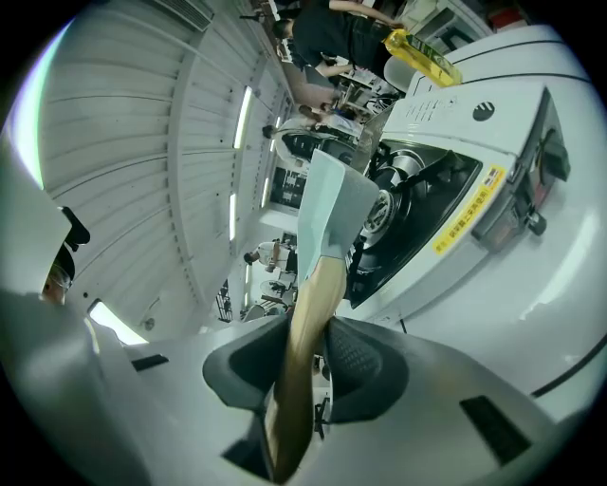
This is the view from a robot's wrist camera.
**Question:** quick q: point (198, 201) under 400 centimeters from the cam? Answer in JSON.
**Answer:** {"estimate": true}

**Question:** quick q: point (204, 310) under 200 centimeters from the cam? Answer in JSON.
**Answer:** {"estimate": false}

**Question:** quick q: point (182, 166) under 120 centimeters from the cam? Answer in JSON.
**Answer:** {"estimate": false}

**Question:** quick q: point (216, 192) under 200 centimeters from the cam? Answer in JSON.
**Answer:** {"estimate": false}

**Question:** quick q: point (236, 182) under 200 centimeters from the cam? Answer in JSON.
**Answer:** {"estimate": false}

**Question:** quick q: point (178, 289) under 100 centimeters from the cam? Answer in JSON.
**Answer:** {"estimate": false}

